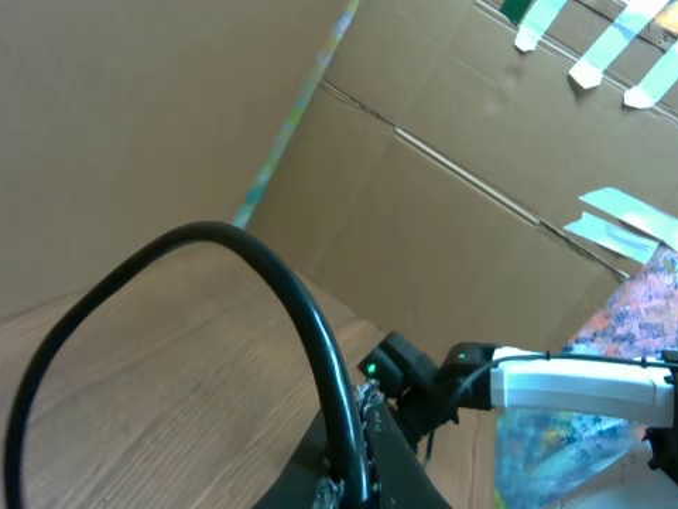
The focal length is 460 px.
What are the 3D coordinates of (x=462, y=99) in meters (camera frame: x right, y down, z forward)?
(0.264, -0.330, 0.965)

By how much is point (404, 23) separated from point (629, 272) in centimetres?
71.1

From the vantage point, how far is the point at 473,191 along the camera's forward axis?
1.003m

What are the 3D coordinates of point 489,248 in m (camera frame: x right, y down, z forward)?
(0.340, -0.015, 1.022)

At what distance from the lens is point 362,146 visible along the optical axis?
1062 millimetres

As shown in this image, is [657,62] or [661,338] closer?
[657,62]

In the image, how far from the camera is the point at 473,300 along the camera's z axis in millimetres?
1064

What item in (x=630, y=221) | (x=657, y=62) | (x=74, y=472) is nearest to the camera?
(x=74, y=472)

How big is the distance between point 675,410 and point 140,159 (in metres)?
0.753

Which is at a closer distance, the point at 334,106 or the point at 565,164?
the point at 565,164

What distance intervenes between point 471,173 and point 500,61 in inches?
9.16

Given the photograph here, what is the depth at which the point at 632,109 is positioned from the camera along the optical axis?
0.866m

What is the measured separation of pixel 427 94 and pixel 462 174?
0.191m

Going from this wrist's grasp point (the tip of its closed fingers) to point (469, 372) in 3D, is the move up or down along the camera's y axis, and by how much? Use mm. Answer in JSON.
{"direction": "down", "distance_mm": 99}

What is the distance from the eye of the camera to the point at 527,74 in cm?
91.2

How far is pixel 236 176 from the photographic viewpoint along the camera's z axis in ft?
3.364

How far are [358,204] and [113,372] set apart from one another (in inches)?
24.93

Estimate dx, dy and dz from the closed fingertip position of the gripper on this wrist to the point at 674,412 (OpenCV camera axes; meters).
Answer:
(0.324, 0.120, 0.334)

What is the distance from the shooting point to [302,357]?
36.40 inches

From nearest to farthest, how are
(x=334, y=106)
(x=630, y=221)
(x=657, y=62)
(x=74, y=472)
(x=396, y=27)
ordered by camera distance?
1. (x=74, y=472)
2. (x=657, y=62)
3. (x=630, y=221)
4. (x=396, y=27)
5. (x=334, y=106)

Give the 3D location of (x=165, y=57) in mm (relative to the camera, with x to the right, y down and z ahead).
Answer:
(-233, -266, 628)

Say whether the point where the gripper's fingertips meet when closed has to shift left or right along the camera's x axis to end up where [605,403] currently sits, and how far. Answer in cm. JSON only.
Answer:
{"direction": "right", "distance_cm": 27.6}

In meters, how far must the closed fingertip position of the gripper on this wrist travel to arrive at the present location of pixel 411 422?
0.498

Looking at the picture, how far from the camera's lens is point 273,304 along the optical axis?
3.339 ft

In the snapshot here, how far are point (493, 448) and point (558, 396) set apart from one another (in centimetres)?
56.3

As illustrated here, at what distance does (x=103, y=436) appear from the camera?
1.950 feet

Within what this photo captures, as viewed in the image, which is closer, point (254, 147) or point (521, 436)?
point (254, 147)
